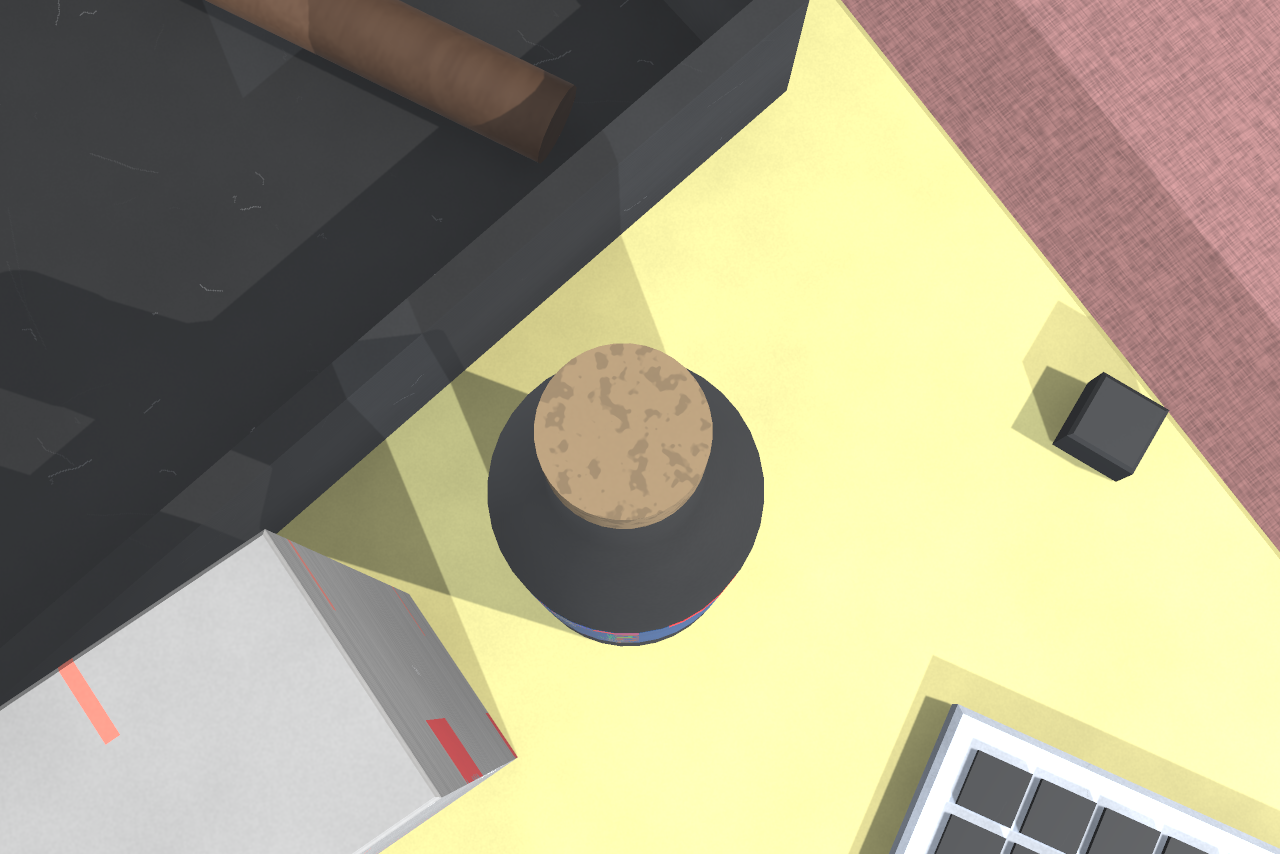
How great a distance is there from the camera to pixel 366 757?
12.77 inches

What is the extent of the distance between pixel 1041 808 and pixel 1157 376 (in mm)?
1013

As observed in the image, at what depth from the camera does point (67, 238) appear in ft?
1.818

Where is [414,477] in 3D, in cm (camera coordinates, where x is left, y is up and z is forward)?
(6.5, -1.5, 54.8)

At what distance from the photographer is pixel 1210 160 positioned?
1.501 metres

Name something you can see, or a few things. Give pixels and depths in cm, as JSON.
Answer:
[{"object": "bottle", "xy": [625, 494], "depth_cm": 31.5}]

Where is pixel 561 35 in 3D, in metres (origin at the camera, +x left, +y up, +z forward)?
(0.023, 0.117, 0.563)

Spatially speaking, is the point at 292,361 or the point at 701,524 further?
the point at 292,361

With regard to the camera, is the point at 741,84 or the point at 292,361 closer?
the point at 741,84

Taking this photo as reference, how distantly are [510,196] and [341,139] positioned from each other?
0.174 feet

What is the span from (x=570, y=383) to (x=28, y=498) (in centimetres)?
28.1

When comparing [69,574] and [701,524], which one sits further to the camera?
[69,574]

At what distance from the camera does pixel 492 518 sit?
0.406 metres

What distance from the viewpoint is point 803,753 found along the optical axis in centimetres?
53.7

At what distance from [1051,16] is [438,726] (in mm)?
1249

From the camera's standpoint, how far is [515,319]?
0.546 metres

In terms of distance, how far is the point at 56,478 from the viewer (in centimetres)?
54.4

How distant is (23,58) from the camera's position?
562mm
